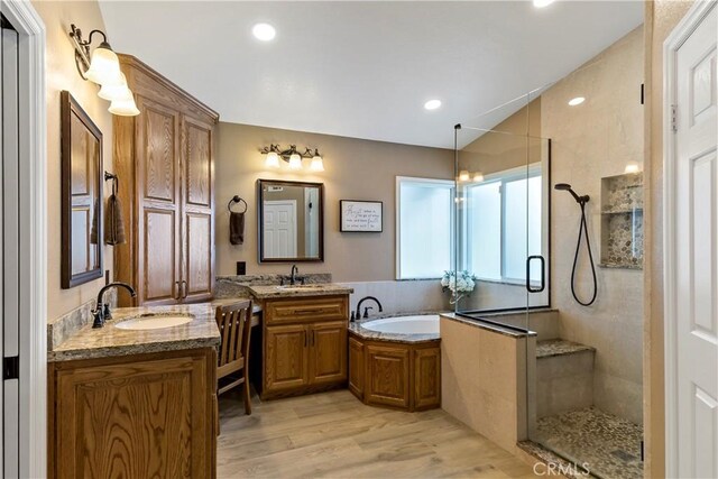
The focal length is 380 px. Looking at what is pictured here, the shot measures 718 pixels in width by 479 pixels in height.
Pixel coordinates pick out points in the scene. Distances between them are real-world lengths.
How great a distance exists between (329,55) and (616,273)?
274 centimetres

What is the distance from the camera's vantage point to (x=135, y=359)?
1.56m

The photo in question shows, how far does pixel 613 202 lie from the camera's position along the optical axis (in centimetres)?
302

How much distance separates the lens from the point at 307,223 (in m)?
3.91

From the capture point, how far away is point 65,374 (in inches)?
57.7

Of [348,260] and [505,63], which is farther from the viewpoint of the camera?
[348,260]

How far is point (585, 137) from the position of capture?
3.17 metres

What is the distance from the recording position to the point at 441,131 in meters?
4.09

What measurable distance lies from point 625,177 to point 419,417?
2.41m

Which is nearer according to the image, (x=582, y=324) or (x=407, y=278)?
(x=582, y=324)

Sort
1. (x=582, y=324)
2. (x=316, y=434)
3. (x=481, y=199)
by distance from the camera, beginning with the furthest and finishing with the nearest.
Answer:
(x=481, y=199), (x=582, y=324), (x=316, y=434)

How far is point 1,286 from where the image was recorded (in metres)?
1.24

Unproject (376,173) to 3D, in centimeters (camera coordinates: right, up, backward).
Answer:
(19, 73, -419)

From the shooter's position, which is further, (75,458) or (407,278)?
(407,278)

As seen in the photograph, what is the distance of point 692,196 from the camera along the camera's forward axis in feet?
4.17

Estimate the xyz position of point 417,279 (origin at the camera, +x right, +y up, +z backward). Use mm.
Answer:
(668, -458, -4324)

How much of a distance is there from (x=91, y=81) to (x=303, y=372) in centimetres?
252

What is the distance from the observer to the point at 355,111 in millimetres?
3568

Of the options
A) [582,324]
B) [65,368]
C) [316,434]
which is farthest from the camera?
[582,324]

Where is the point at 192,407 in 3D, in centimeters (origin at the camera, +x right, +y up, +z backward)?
(-72, -72, -164)

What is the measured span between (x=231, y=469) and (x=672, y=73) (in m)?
2.83

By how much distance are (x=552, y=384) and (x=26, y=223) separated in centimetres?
318

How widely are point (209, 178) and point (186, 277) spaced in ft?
2.94
